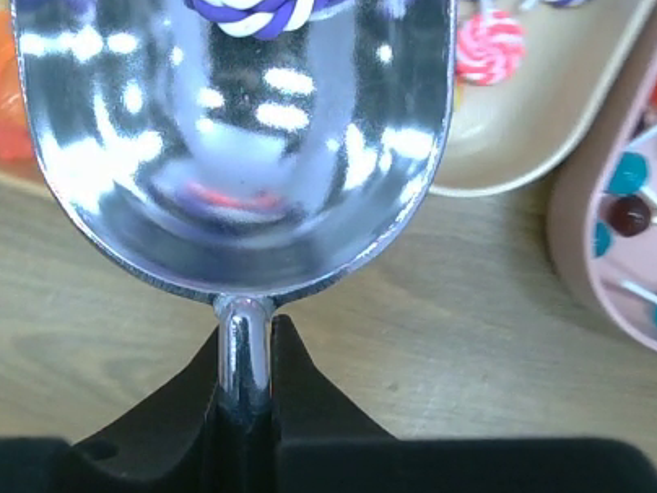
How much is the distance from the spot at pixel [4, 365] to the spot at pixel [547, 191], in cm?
approximately 21.2 centimetres
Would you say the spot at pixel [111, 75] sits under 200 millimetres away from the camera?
yes
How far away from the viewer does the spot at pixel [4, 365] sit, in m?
approximately 0.237 metres
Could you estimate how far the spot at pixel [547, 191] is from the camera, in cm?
approximately 23.0 centimetres
